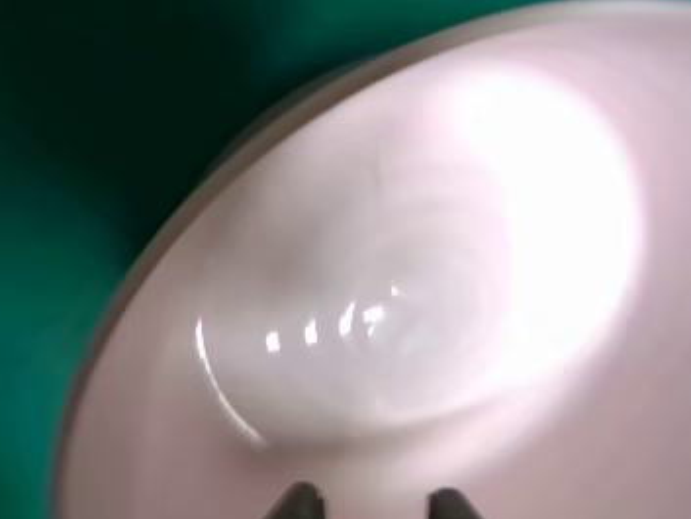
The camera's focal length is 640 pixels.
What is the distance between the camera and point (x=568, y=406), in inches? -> 5.1in
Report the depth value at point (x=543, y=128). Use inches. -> 4.2in
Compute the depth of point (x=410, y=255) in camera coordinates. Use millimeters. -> 113mm
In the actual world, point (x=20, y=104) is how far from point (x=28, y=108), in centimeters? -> 0.1cm
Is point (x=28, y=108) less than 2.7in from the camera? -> No
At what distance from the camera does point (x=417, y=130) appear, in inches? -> 4.1in
